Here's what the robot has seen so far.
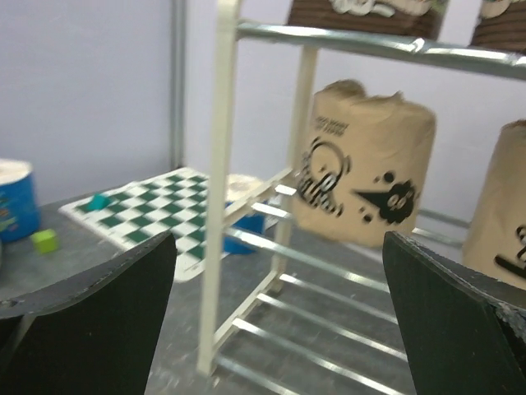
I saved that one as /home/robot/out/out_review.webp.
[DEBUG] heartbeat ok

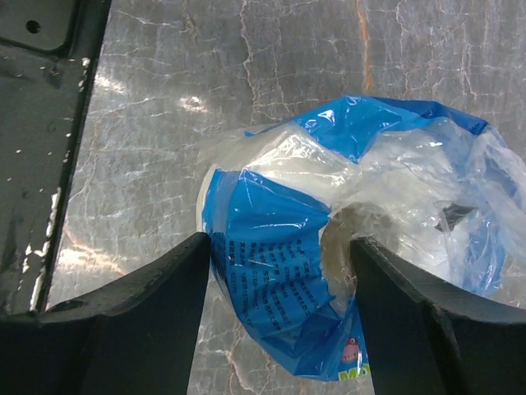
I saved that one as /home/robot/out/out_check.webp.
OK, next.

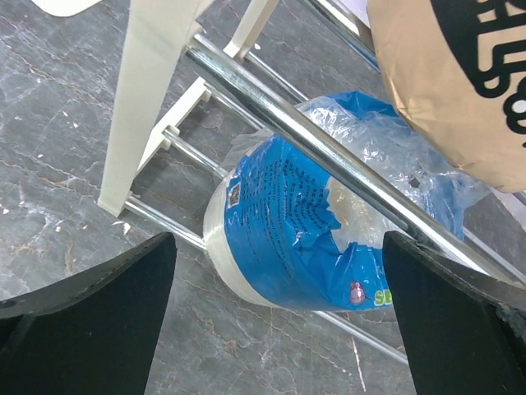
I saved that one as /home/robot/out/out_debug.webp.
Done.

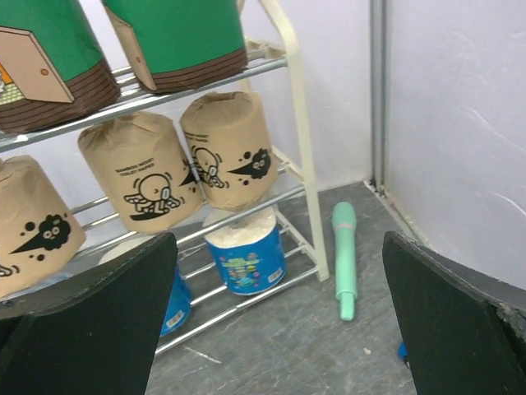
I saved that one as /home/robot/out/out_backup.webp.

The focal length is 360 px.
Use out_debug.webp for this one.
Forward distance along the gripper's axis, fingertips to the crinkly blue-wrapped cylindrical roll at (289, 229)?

approximately 0.6 cm

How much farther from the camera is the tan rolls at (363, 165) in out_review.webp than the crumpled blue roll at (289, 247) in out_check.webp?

14.5 cm

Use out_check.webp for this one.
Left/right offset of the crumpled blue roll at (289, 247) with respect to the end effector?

right by 0.4 cm

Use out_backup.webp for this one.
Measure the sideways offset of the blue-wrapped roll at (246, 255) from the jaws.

left by 4.8 cm

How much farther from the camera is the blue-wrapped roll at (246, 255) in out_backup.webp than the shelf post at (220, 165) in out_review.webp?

20.5 cm

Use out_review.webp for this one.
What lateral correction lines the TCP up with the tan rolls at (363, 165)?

right by 6.2 cm

